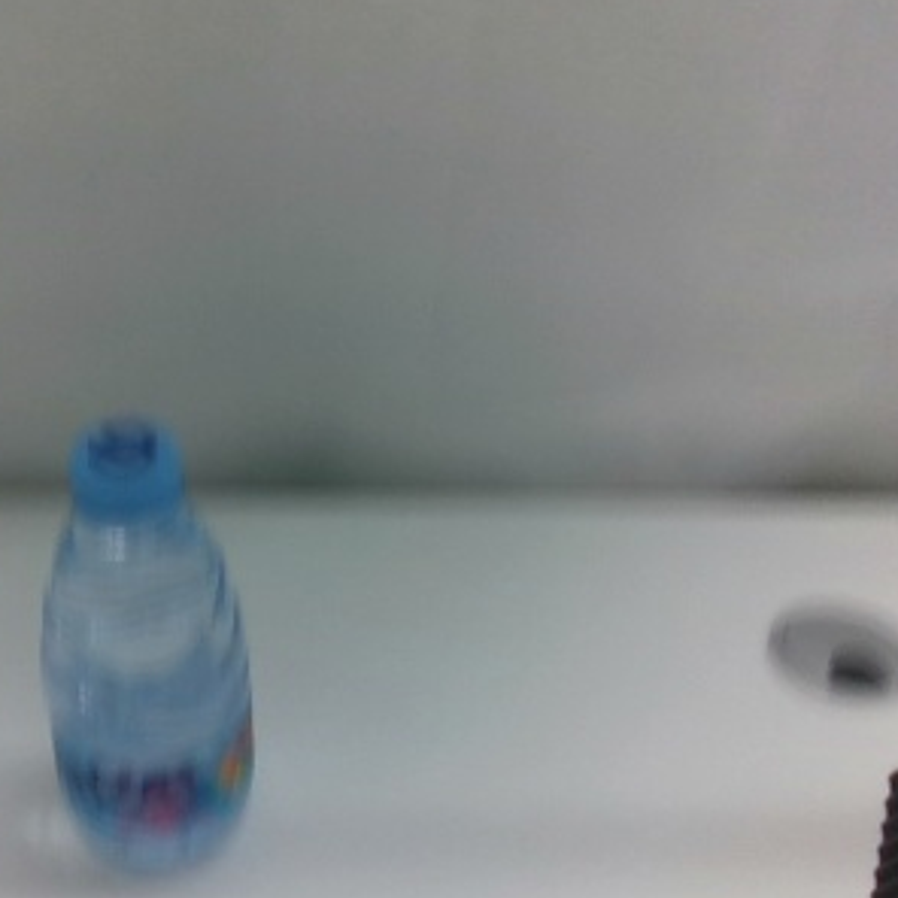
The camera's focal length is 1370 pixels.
Input: How wide does the bottle at x=150, y=696 measure? I need it in millimetres. Reply in plain English.
Output: About 59 mm across.
Input: Need depth of the bottle at x=150, y=696 from the camera. I need it in millimetres. Reply in plain English.
Output: The depth is 396 mm.
